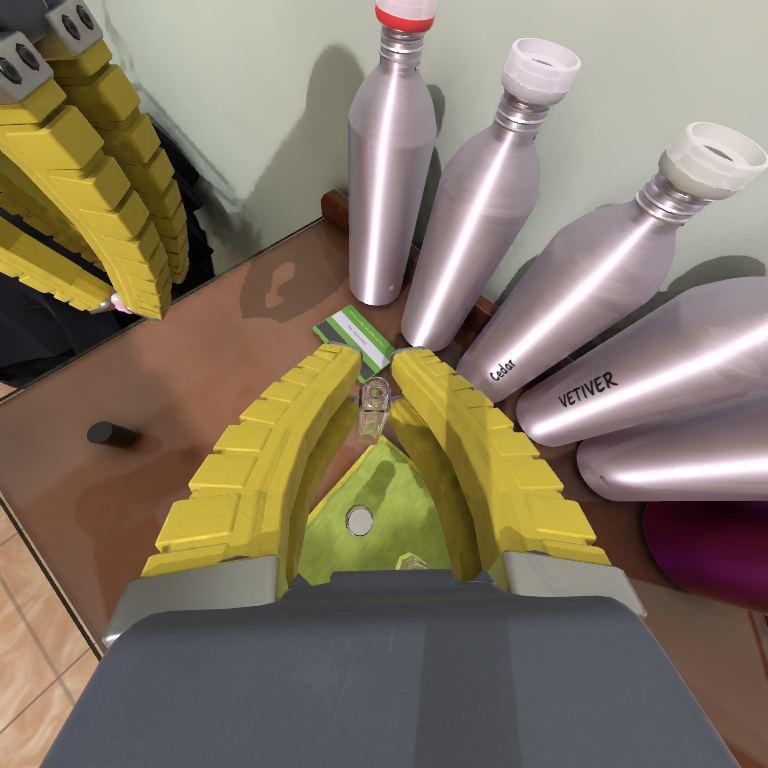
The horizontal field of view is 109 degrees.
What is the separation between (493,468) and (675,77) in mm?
229

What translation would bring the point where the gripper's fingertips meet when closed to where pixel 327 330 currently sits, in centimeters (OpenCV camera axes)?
(-5.6, -5.9, 14.7)

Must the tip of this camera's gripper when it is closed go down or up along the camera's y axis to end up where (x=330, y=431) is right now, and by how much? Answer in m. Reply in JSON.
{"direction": "down", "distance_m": 0.022}

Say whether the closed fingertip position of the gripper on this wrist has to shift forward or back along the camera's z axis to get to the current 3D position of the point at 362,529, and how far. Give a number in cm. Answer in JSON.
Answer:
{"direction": "forward", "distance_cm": 2.3}

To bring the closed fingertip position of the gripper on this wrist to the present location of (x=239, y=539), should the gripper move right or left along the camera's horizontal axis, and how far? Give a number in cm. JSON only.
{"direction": "left", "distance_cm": 2.4}

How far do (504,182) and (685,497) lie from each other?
9.69 inches

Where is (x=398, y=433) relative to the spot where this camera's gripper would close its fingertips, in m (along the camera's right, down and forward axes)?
(0.013, 0.025, -0.005)

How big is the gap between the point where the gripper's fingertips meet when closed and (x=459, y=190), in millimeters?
123

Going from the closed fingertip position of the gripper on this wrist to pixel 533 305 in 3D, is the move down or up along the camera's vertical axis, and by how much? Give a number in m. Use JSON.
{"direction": "up", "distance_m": 0.049}

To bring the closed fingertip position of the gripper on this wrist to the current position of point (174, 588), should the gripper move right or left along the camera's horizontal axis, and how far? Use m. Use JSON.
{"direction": "left", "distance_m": 0.031}

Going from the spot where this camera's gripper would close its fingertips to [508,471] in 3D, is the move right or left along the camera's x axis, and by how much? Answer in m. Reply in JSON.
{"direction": "right", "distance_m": 0.040}

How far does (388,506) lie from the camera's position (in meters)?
0.231

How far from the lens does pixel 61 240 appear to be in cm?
15.0

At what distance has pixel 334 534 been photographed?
0.715 ft

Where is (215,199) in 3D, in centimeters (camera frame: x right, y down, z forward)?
(-40.9, -44.8, 65.7)

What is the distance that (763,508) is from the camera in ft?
0.595

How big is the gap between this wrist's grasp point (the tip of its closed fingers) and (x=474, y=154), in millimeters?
138

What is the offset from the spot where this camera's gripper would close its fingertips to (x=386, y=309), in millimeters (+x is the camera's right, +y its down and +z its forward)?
(8, -89, 174)

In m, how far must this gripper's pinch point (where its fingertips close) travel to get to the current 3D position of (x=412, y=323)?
0.142

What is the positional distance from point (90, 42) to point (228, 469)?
0.144m
